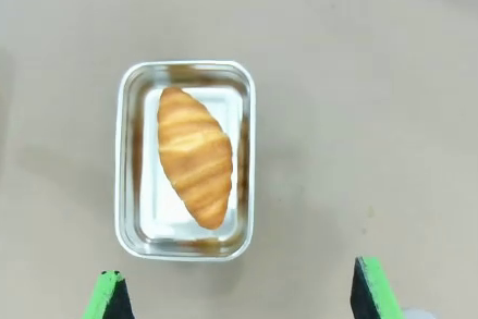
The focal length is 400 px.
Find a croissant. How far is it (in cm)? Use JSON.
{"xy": [195, 151], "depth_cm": 35.9}
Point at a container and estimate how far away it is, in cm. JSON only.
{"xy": [154, 225], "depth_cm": 41.0}
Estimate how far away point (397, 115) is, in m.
0.408
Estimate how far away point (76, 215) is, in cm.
41.1
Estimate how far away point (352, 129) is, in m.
0.409
